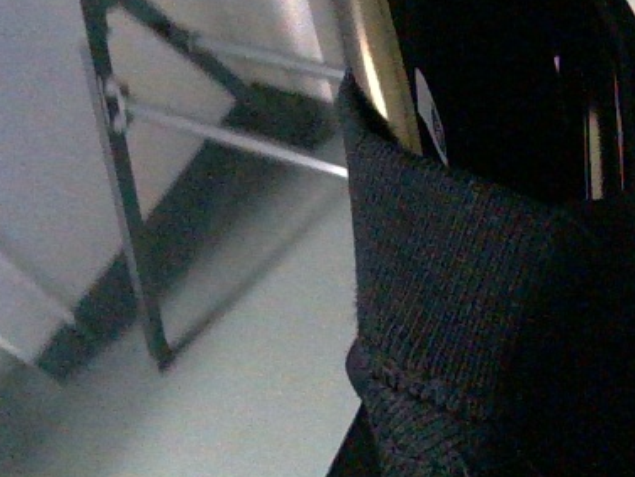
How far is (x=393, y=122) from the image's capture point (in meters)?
0.081

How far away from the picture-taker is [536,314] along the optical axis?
68 millimetres

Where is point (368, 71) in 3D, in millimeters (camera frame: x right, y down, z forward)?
(6, -20, 80)

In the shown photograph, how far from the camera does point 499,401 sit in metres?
0.069

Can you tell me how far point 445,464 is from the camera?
0.225 ft

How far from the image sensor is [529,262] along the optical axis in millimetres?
67

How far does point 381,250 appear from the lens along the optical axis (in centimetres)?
7.3

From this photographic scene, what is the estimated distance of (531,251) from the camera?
0.219 feet

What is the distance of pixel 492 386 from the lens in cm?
6.8

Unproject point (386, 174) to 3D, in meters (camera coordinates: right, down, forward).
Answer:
(0.007, -0.007, 0.072)

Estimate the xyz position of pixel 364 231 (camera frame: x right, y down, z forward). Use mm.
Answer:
(5, -1, 75)

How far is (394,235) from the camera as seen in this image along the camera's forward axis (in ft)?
0.236
